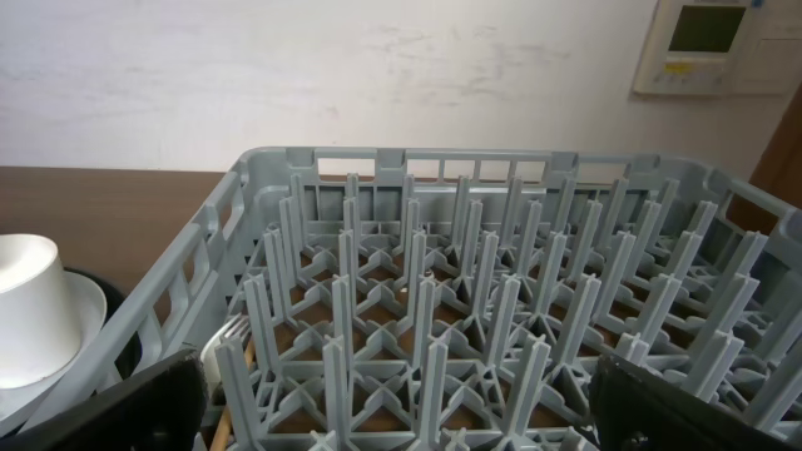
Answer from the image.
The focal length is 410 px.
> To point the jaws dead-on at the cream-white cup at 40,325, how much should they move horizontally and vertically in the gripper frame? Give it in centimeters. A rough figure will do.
22 cm left, 9 cm down
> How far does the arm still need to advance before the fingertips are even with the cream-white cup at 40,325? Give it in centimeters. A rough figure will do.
13 cm
